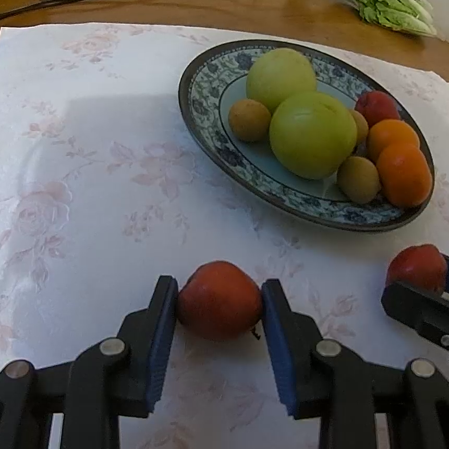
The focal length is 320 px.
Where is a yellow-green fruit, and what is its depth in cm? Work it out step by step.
Pixel: (248, 115)
Endpoints: (243, 141), (253, 99)
Apparent span = √((253 - 243)² + (141 - 99)²) = 43 px
Physical span ≈ 2.3 cm
Distance from the camera = focal length · physical span / apparent span = 320 · 2.3 / 43 = 17.1 cm
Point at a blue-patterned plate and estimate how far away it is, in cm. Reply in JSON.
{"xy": [213, 80], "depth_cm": 20.2}
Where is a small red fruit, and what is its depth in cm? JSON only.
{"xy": [375, 106], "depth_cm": 18.7}
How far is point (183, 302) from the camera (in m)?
0.105
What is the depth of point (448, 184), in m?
0.199
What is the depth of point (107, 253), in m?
0.133
